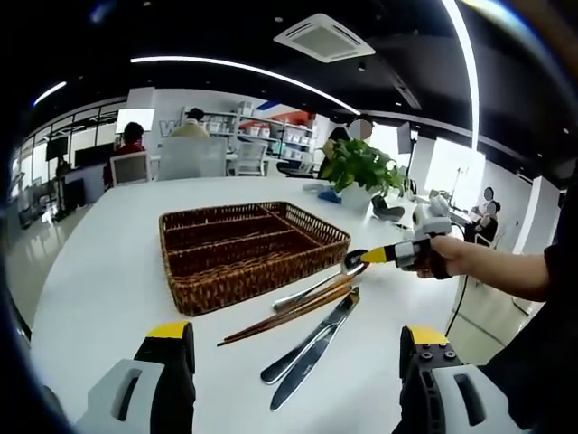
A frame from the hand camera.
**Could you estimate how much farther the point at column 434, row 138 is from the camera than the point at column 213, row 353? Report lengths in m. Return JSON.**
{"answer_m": 3.27}

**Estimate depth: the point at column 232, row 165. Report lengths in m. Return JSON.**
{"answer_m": 2.66}

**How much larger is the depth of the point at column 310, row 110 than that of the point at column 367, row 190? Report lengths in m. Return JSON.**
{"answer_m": 3.84}

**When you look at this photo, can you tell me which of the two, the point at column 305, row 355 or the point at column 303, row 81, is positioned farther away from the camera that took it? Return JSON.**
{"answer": "point at column 303, row 81"}

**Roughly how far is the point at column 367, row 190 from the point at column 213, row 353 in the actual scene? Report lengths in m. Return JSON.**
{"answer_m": 0.74}

